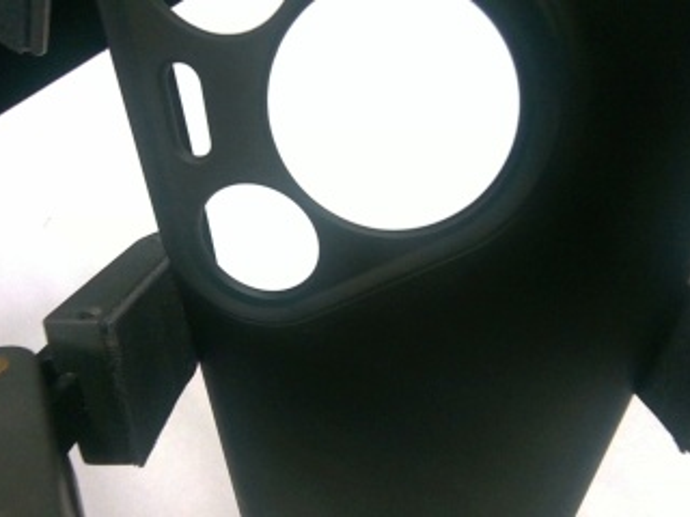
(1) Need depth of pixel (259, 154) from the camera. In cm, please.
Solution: It's 7.0 centimetres away.
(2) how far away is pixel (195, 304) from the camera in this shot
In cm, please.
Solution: Around 7.9 centimetres.
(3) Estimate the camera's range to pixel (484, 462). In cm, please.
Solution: Pixel (484, 462) sits about 8.6 centimetres away.
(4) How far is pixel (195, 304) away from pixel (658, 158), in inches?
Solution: Roughly 2.8 inches.
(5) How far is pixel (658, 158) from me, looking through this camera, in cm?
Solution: That's 6.0 centimetres.
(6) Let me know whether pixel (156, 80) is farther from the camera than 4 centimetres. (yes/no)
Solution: Yes
